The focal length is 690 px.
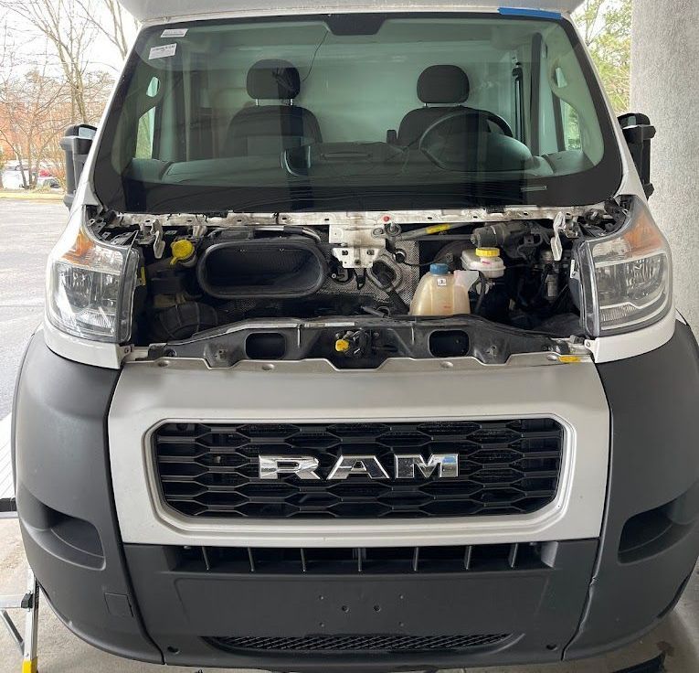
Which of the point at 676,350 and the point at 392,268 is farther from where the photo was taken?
the point at 392,268

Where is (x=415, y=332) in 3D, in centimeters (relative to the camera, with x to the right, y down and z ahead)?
(18, -1, 186)

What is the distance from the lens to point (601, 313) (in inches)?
71.3

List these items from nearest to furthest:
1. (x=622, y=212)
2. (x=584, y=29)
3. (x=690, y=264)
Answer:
(x=622, y=212), (x=690, y=264), (x=584, y=29)

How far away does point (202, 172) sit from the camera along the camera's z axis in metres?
2.34

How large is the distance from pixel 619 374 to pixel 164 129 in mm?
1934

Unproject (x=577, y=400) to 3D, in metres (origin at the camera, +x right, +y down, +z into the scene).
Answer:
(0.55, 0.15, 1.66)

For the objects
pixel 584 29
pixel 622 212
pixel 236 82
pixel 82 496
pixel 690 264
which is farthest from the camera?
pixel 584 29

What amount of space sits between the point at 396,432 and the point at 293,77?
5.29 ft

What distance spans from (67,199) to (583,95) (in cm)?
188

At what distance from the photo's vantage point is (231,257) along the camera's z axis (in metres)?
2.20

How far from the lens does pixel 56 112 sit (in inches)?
320

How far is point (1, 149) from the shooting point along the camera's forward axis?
8.59m

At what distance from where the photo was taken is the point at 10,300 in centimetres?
739

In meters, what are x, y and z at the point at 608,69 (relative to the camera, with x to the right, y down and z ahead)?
(2.86, -2.94, 7.67)

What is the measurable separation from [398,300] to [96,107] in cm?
661

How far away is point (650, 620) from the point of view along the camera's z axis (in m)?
1.83

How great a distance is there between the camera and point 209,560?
5.61ft

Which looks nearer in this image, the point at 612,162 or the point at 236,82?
the point at 612,162

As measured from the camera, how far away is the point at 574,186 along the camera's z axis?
85.0 inches

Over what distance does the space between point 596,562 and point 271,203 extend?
1.34 metres

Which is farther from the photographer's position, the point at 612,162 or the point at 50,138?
the point at 50,138

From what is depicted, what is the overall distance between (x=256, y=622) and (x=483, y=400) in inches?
31.1
